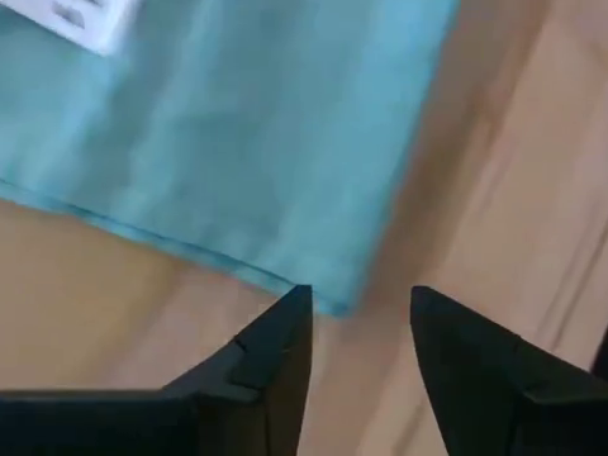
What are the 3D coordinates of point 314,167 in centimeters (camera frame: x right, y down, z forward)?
(0.5, -2.6, 17.9)

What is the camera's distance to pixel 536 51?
18.9 cm

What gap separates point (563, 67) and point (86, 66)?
0.699 feet

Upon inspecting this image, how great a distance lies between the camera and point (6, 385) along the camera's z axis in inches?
6.60

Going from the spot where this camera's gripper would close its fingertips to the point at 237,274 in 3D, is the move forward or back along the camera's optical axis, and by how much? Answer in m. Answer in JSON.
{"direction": "forward", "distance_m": 0.068}

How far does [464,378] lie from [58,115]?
0.174 m

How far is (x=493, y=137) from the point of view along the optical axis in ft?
0.617

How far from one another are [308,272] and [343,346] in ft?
0.123

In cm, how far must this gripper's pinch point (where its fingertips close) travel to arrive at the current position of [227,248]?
8.2

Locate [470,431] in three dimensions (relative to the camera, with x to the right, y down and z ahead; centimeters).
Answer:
(3.0, 3.6, 7.1)

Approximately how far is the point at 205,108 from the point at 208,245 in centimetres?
5.7

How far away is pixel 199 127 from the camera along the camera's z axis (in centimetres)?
17.4

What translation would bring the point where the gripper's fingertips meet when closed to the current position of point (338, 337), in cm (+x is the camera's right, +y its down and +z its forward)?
(0.1, 2.9, 7.4)

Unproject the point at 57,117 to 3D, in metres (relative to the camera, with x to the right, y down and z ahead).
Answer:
(-0.098, -0.044, 0.167)

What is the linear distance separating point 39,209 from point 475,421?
0.172m

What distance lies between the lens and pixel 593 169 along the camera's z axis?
194 mm

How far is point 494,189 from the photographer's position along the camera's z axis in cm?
18.9

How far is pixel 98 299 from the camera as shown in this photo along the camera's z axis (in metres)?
0.171

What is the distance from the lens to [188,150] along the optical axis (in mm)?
173

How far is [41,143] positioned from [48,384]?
0.097 meters

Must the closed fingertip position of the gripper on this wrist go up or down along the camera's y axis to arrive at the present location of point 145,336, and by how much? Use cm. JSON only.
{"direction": "down", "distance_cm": 2.5}

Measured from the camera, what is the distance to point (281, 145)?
0.582ft
